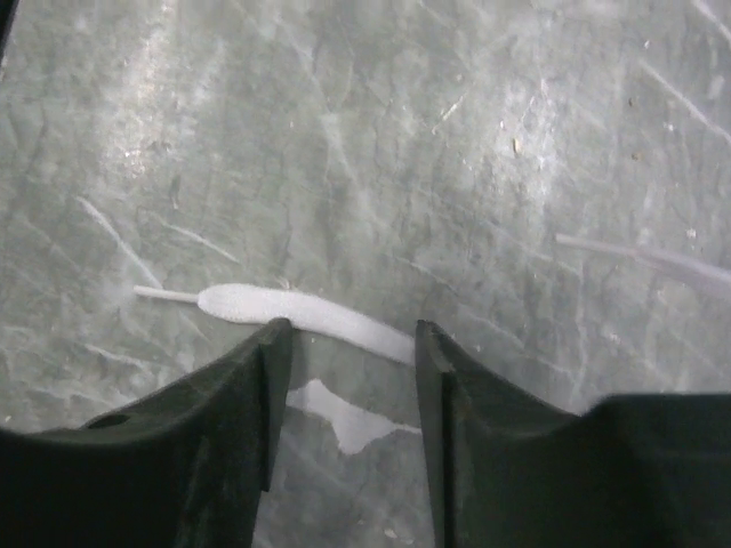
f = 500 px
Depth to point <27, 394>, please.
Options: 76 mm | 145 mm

145 mm

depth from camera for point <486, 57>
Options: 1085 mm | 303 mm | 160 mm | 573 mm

160 mm

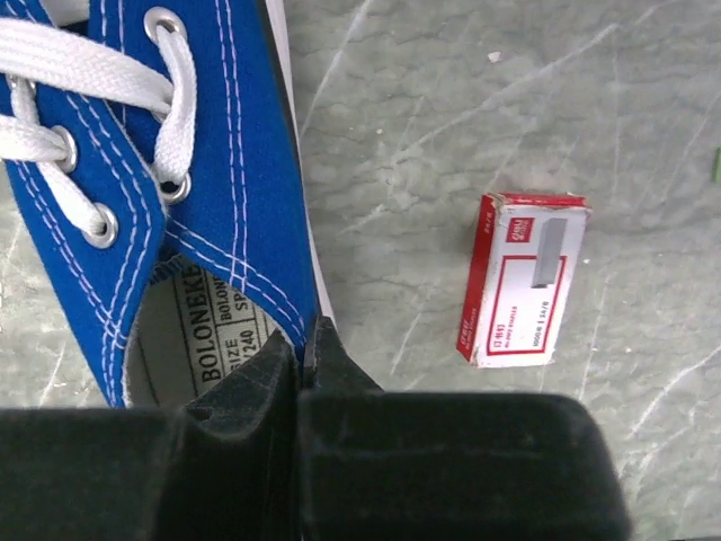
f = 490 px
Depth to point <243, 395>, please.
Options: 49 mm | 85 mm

85 mm

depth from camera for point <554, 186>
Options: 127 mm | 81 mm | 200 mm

200 mm

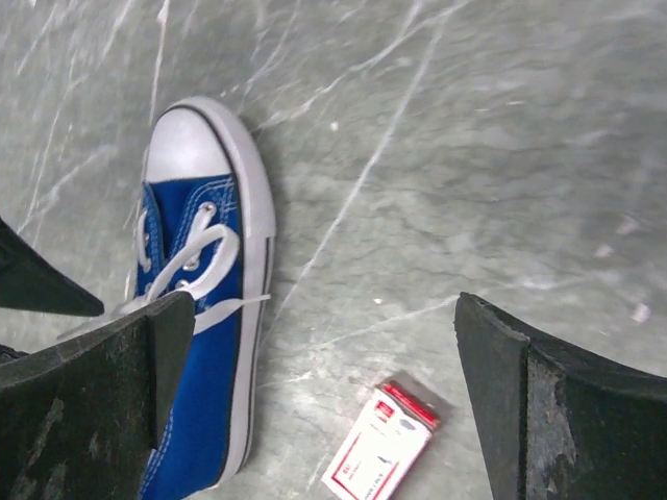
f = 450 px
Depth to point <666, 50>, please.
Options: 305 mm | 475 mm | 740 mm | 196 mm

196 mm

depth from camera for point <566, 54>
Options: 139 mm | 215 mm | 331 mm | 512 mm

215 mm

